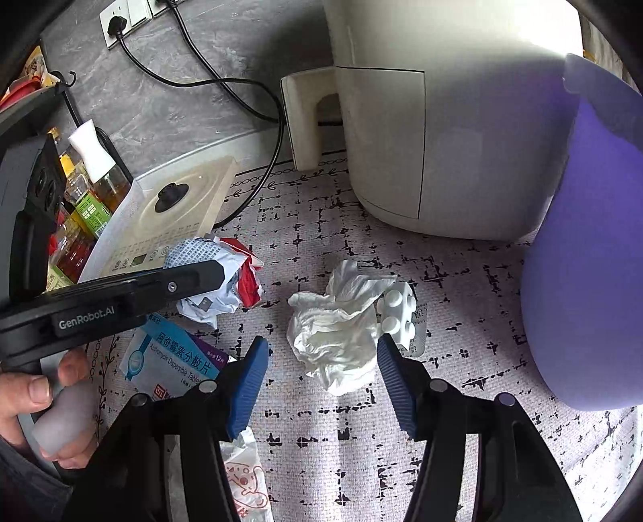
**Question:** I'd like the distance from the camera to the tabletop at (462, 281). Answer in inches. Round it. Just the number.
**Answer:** 7

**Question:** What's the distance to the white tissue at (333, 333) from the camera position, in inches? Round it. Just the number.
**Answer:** 6

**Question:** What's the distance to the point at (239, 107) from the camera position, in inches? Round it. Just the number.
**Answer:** 11

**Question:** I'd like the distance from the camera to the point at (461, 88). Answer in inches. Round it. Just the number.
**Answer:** 3

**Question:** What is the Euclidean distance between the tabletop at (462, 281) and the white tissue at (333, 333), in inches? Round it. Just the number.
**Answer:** 4

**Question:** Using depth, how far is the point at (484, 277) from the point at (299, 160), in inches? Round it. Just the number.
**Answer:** 8

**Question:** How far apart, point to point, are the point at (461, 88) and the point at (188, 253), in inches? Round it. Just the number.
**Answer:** 7

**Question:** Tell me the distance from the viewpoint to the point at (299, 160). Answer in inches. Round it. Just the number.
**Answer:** 10

